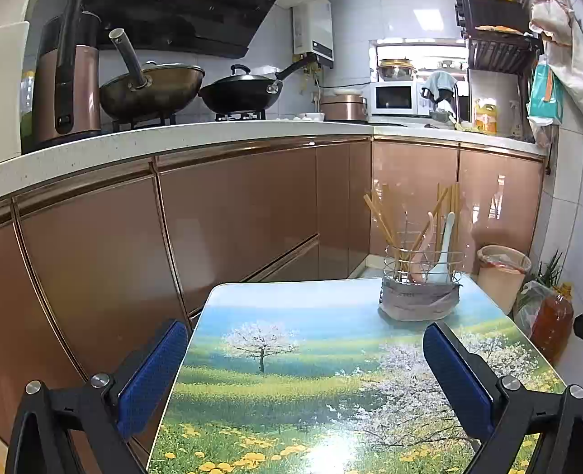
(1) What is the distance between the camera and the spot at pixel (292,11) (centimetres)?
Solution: ~134.8 centimetres.
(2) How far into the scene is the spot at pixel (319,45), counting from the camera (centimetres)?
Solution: ~145.8 centimetres.
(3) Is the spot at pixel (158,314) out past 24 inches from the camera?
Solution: No.
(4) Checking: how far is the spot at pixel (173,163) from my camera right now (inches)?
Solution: ~17.9 inches.
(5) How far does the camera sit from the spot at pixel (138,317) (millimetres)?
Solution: ~435 millimetres.
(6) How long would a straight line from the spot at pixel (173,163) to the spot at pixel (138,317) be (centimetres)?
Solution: ~28.4 centimetres.
